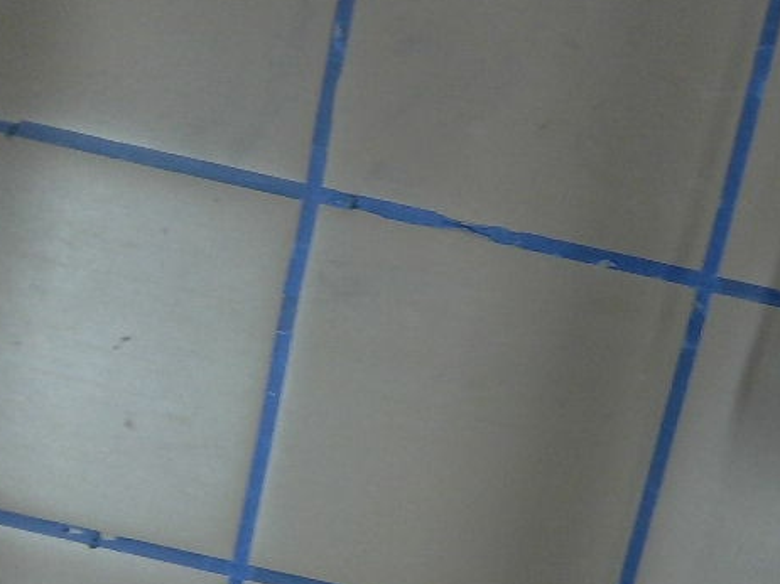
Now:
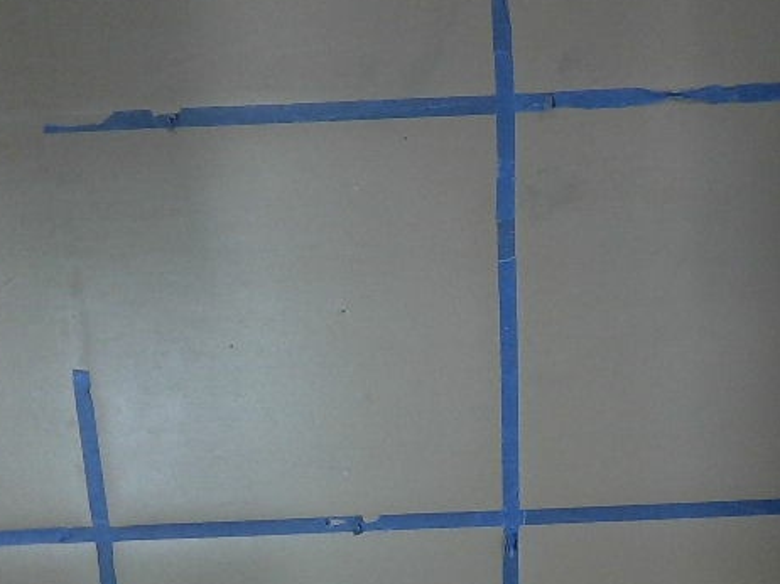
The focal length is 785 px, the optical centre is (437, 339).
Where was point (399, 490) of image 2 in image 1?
[139, 517]
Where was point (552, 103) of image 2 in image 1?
[355, 204]
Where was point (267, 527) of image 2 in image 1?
[9, 519]
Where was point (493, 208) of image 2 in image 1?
[282, 283]
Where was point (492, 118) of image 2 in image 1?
[298, 203]
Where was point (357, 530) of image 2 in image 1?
[92, 544]
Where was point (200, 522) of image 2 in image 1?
out of view
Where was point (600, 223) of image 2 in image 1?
[375, 322]
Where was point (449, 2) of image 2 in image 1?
[282, 92]
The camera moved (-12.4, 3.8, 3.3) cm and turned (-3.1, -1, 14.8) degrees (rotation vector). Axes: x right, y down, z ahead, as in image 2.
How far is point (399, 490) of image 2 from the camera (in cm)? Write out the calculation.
Same point in image 1: (139, 517)
Lens distortion: small
Without the rotation = (139, 517) rotated by (3.1, 1, -14.8) degrees = (207, 539)
Parallax in x = 207 - 399 = -192 px
Pixels from centre = 207 - 437 = -230 px
Depth = (focal length * move right - pixels from centre * move ahead) / parallax = (785 * (-12.4) - (-230) * 3.3) / (-192) = (-9734 - (-759)) / (-192) = -8975 / (-192) = 46.7 cm
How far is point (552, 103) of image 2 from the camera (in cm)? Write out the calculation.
Same point in image 1: (355, 204)
Lens distortion: small
Without the rotation = (355, 204) rotated by (3.1, 1, -14.8) degrees = (330, 185)
Parallax in x = 330 - 552 = -222 px
Pixels from centre = 330 - 437 = -107 px
Depth = (focal length * move right - pixels from centre * move ahead) / parallax = (785 * (-12.4) - (-107) * 3.3) / (-222) = (-9734 - (-353.1)) / (-222) = -9380.9 / (-222) = 42.3 cm
